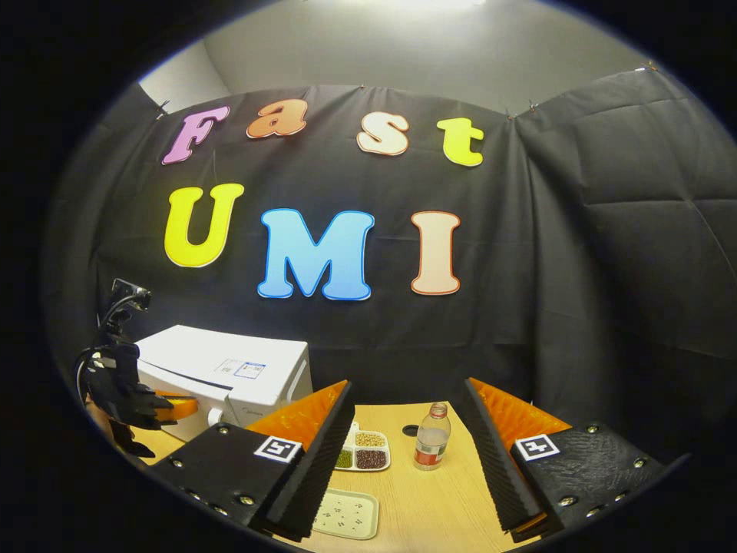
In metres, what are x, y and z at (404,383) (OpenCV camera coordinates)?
(0.136, 0.508, 0.944)

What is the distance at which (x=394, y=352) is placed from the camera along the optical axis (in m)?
0.94

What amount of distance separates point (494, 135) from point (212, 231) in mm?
1461

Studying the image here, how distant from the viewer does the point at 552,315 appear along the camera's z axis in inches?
32.33

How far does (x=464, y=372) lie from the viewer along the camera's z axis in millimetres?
977

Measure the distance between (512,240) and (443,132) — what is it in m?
0.69

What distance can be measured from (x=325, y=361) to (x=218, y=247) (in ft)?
2.16

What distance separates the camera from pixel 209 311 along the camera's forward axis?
837 mm

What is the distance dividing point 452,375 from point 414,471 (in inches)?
21.82

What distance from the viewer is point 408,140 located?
3.165 ft

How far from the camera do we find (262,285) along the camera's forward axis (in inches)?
34.39

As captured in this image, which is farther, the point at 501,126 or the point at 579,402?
the point at 501,126

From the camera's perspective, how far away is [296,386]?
1.585 ft

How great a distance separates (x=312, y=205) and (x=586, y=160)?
1.16 metres

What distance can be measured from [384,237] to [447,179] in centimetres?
43.1

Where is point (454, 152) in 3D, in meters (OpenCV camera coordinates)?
(0.380, -0.676, 0.995)

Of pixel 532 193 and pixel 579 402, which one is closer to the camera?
pixel 579 402

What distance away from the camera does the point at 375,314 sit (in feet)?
3.08

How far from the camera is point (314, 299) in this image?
91.2cm

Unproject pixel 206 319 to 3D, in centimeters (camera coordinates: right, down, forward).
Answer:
(-66.3, 18.3, 83.1)
